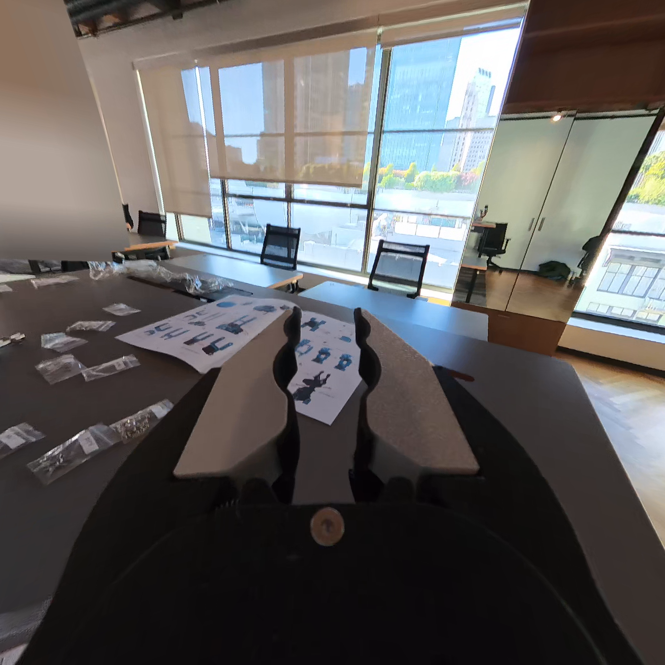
Input: What's the range from the camera to the surface at 643,365?
Options: 2.71 metres | 4.01 metres | 1.83 metres | 1.24 metres
Output: 2.71 metres
Input: Say which is more distant from the camera: the surface at 566,143 or the surface at 651,484.
Options: the surface at 651,484 | the surface at 566,143
Output: the surface at 566,143
Input: For this image, is the surface at 569,203 less than 1.3 metres away from the camera?
Options: Yes | No
Output: No
Input: Where along the depth axis is the surface at 654,239, counting from the camera?
Options: 4.71 metres | 2.47 metres | 1.30 metres
Output: 2.47 metres
Input: Estimate depth: the surface at 366,241.
Options: 3.61 metres | 7.59 metres | 15.96 metres | 1.71 metres
Output: 3.61 metres
Input: Tell me if the surface at 266,306 is nearer to the camera than 0.48 metres.
Options: No | Yes
Output: No
Input: how far the surface at 654,239 from the surface at 643,365
Options: 4.34 metres | 2.27 metres | 1.19 metres
Output: 1.19 metres
